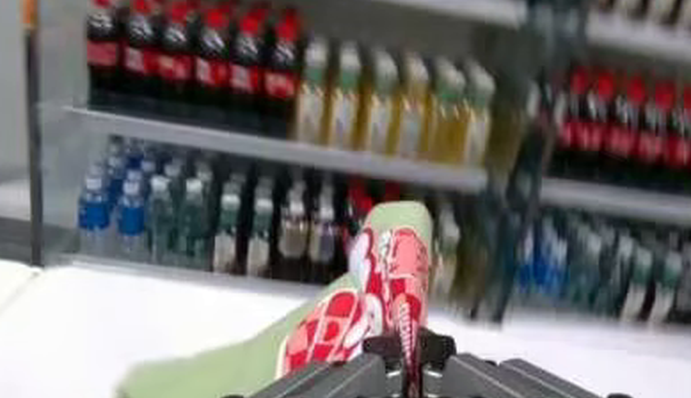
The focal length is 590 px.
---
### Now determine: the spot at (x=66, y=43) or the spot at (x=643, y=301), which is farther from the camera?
spot at (x=643, y=301)

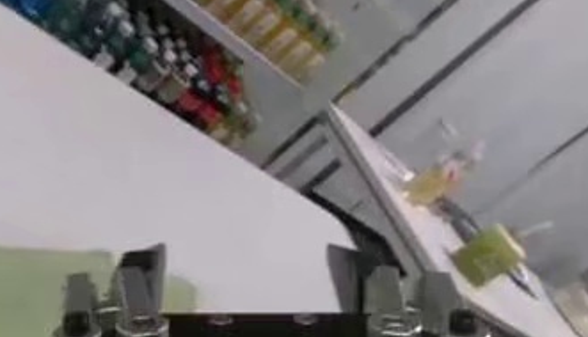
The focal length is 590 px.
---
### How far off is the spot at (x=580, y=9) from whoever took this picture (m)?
2.96

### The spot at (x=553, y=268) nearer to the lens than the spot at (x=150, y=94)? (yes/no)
no

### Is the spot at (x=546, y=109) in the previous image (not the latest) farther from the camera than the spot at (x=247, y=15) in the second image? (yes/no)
no

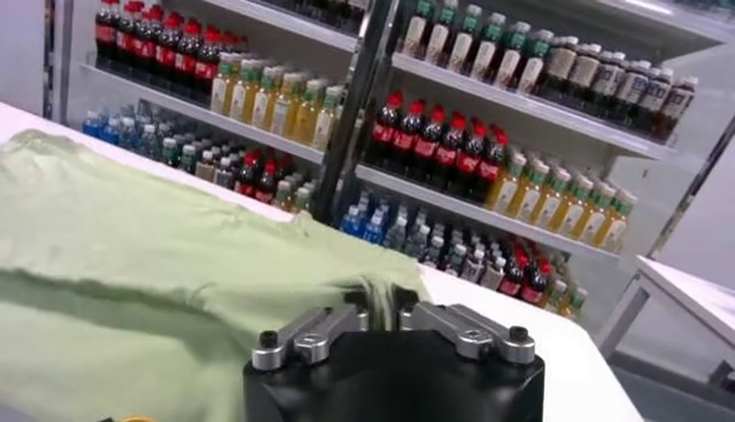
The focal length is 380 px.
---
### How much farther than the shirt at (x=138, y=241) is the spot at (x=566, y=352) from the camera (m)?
0.09

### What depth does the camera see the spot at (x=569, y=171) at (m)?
1.27

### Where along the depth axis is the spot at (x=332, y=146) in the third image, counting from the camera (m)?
1.13

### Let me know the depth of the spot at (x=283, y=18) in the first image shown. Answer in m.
1.32

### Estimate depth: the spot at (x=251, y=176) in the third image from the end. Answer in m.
1.46

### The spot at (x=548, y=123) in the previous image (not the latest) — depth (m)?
3.50

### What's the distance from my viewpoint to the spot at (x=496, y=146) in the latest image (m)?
1.18

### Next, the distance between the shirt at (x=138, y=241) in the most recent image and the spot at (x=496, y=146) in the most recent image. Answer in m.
1.05

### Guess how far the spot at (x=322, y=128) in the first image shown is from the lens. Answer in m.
1.26

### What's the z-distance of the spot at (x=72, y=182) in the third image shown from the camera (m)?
0.42

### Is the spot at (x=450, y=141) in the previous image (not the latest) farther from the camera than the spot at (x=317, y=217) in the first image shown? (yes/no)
yes

